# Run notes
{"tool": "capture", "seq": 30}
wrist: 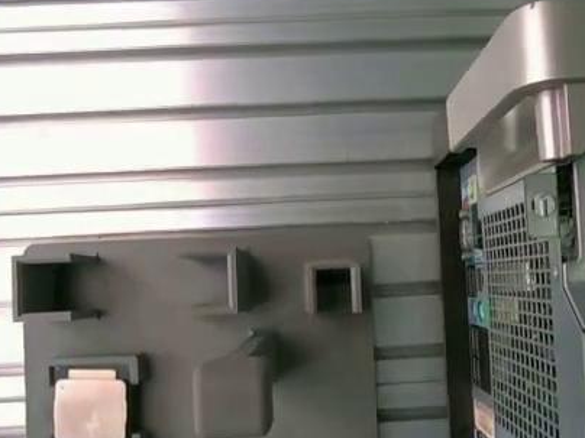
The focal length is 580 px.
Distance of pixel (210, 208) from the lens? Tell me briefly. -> Roughly 373 millimeters from the viewpoint.
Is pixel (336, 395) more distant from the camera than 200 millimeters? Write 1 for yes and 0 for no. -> 1
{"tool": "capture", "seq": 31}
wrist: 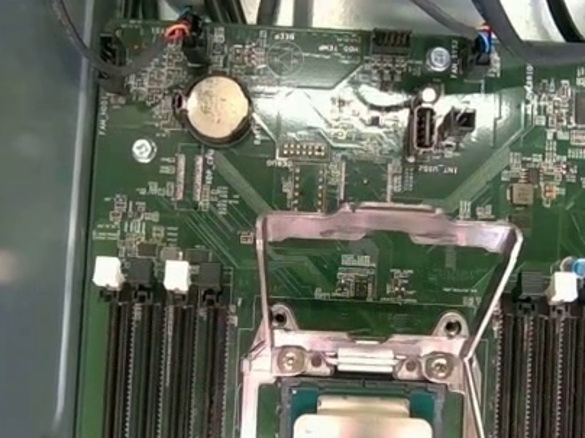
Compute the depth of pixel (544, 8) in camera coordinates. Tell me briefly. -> About 205 millimeters from the camera.
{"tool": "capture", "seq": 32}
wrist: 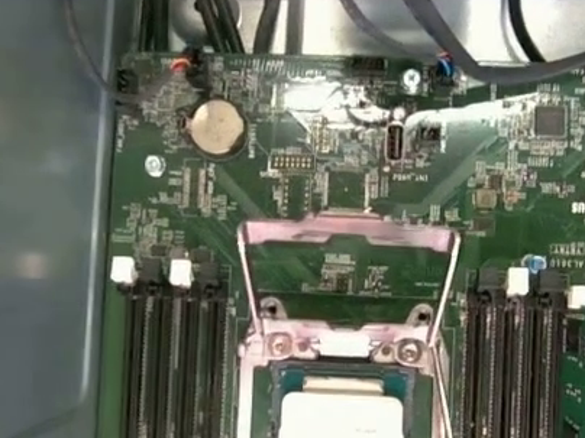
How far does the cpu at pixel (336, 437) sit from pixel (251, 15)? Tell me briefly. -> Somewhere around 169 millimeters.
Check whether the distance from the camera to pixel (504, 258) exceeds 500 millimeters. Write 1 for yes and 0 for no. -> 0
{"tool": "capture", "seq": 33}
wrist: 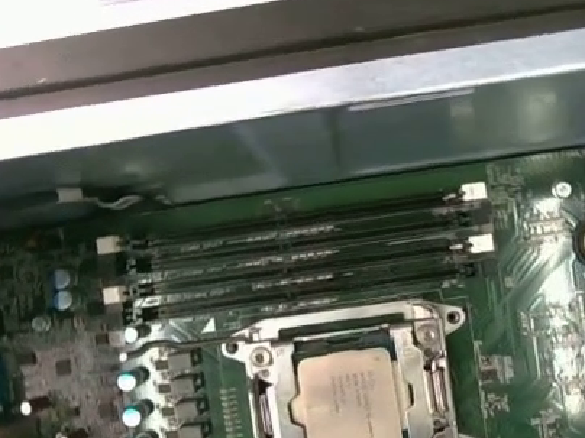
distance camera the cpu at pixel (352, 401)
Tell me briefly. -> Estimated at 228 millimeters.
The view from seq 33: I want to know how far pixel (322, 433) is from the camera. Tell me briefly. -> That's 229 millimeters.
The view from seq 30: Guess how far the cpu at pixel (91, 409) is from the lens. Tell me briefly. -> Roughly 341 millimeters from the viewpoint.
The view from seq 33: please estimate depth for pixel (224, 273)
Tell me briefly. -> The depth is 244 millimeters.
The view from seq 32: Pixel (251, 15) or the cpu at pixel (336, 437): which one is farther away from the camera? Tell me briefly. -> That would be pixel (251, 15).
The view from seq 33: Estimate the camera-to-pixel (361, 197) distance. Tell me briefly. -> Roughly 241 millimeters.
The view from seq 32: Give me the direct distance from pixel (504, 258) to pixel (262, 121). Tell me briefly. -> Straight line: 103 millimeters.
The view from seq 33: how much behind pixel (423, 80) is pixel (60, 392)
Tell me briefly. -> 156 millimeters farther.
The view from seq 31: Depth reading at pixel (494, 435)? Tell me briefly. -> Its depth is about 174 millimeters.
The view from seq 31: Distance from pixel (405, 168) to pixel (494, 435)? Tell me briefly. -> Around 91 millimeters.
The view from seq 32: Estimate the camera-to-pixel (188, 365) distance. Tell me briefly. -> That's 208 millimeters.
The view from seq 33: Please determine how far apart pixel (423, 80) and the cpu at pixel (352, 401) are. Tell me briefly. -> Roughly 166 millimeters.
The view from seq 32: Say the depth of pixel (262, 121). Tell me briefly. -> That's 220 millimeters.
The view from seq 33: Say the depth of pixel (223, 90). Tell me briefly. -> The camera is 97 millimeters from pixel (223, 90).
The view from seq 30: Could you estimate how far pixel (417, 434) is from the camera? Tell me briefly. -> The camera is 352 millimeters from pixel (417, 434).
